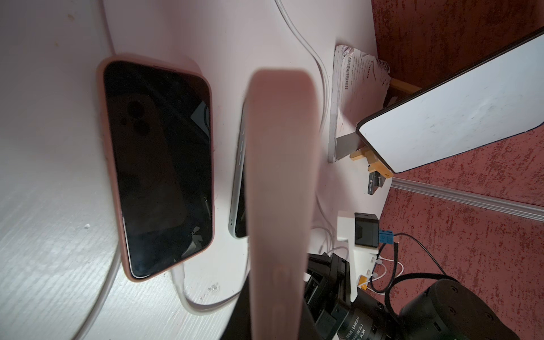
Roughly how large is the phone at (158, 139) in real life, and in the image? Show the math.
Real span ~ 14.9 cm
Edges: (151, 60), (171, 266)
Span in pixels = sqrt((171 - 151)**2 + (266 - 60)**2) = 207 px
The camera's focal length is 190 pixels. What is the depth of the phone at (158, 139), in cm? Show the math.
Depth = focal length * real span / span in pixels = 190 * 14.9 / 207 = 13.7 cm
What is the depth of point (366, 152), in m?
0.40
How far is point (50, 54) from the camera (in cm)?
10.3
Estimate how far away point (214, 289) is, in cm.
21.8
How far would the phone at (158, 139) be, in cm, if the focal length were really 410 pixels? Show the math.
Depth = focal length * real span / span in pixels = 410 * 14.9 / 207 = 29.5 cm
